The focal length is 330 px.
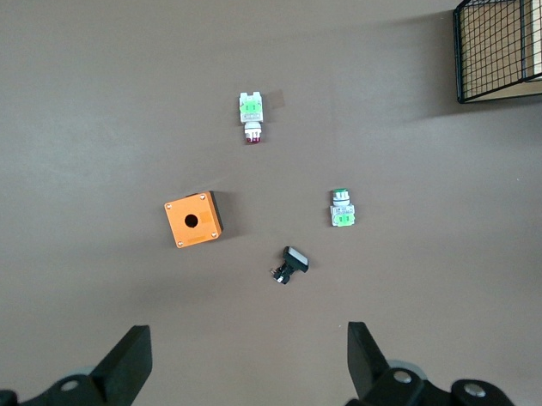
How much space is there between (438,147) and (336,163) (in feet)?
0.601

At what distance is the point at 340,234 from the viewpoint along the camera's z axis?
60.3 centimetres

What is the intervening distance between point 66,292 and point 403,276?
2.059ft

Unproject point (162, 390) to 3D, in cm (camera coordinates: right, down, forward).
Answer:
(-21.0, 36.4, 64.1)

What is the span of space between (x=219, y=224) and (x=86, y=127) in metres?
0.289

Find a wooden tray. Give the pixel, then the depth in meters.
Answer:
(502, 47), 0.496 meters

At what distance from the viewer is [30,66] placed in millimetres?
570

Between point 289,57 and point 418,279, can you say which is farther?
point 418,279

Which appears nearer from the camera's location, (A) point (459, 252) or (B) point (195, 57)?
(B) point (195, 57)

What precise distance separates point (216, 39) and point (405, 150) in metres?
0.381

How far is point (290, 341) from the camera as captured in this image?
2.059ft

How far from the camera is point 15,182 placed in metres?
0.593

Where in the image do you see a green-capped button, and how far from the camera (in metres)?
(342, 209), 0.574 metres

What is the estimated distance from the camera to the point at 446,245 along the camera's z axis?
0.605 metres

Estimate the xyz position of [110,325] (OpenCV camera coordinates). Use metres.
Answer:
(-0.304, 0.232, 0.625)

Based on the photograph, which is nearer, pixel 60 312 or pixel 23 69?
pixel 23 69

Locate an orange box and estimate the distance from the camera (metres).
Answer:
(191, 221), 0.542 metres

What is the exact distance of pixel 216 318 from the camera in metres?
0.623

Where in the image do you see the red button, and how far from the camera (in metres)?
(251, 116), 0.556 metres

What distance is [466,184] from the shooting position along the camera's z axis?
1.941 ft

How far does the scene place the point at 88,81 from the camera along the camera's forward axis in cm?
57.3
